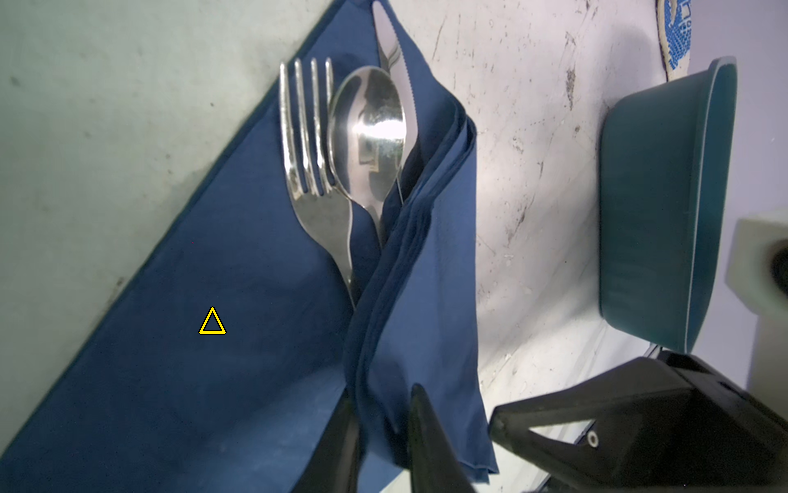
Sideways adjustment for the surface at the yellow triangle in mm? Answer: Left: 55 millimetres.
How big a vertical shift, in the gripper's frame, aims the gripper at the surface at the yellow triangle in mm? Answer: Up: 27 millimetres.
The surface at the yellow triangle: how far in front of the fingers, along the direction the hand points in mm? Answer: 8 millimetres.
